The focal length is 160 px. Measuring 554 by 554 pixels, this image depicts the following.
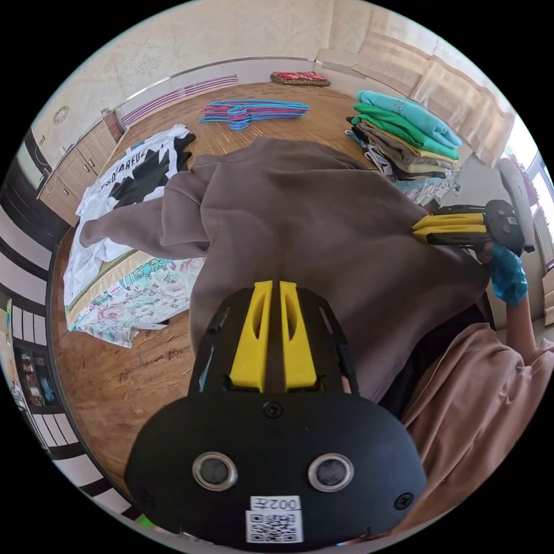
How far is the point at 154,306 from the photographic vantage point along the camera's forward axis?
483 mm

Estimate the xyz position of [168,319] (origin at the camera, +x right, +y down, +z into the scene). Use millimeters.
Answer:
(-700, 239, 875)

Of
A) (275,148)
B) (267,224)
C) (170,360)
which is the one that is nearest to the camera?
(267,224)

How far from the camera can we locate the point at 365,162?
437 millimetres

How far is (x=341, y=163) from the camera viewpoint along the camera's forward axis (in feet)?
1.150

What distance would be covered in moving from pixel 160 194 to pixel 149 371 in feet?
3.535

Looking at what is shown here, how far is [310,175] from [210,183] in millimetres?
216

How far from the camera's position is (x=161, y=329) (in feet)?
2.805

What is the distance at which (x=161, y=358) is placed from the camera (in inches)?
31.60

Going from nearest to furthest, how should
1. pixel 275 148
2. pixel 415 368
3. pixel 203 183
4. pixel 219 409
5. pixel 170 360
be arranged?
pixel 219 409, pixel 415 368, pixel 203 183, pixel 275 148, pixel 170 360

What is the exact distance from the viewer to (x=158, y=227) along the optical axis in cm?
31.4

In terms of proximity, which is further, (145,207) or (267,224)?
(145,207)

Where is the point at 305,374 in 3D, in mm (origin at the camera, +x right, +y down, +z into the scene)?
(11, 40, 63)

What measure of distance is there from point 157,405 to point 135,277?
1.017 meters

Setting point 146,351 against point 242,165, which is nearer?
point 242,165

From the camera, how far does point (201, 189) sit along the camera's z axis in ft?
1.032

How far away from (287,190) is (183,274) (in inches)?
14.47

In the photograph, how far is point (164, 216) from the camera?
0.931 ft

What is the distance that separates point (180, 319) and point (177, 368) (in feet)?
1.012

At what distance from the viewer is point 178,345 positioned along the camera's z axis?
32.74 inches

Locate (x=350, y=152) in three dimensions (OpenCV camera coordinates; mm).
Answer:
(259, -471, 452)

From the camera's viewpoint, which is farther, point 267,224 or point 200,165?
point 200,165

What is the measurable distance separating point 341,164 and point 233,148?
36.6 centimetres
